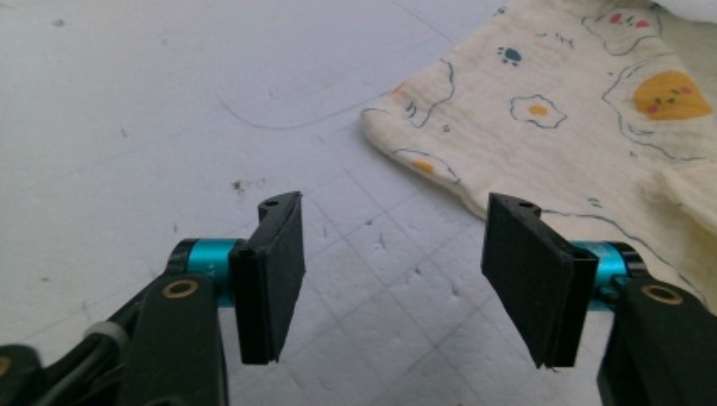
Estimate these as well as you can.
Operator: Estimate how far the spot at <357, 181> lies from the spot at <10, 227> in the physical scene. A rough figure will do. Answer in a sentence.
Robot: The real-world distance between the spot at <10, 227> and the spot at <357, 181> is approximately 5 inches.
Operator: Nearer to camera: the spot at <357, 181>, or the spot at <484, 295>? Answer in a sentence.
Robot: For the spot at <357, 181> versus the spot at <484, 295>, closer to the camera is the spot at <484, 295>.
Operator: Range to the spot at <75, 49>? A rough figure will do. Answer in a sentence.
Robot: The spot at <75, 49> lies at roughly 7 inches from the camera.
Operator: Camera-to-spot at <437, 175> range? A rough figure will do. Answer in a sentence.
Robot: The distance from the camera to the spot at <437, 175> comes out to 6 inches.
